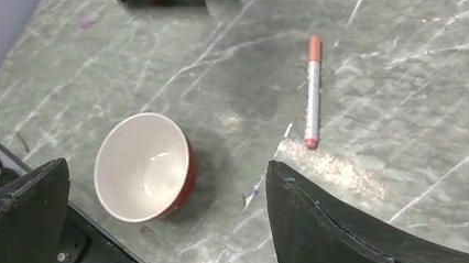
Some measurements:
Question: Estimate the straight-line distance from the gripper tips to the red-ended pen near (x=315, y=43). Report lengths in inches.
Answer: 14.3 in

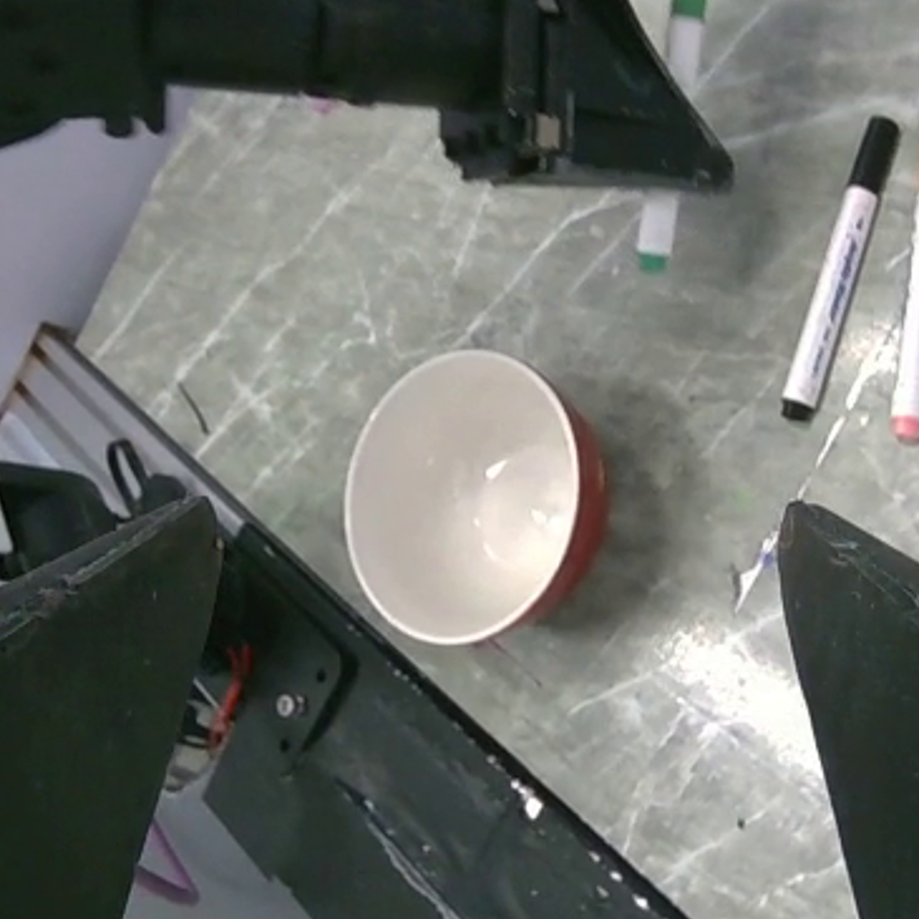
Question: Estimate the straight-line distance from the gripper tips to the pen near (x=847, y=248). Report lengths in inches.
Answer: 10.8 in

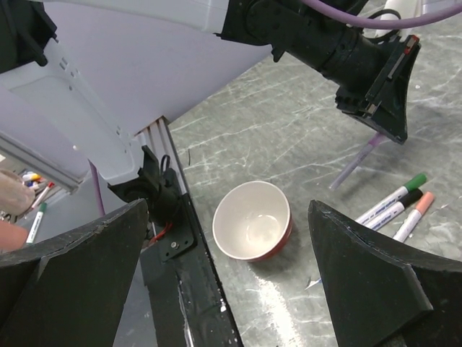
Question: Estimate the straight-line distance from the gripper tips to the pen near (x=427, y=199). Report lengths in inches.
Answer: 12.7 in

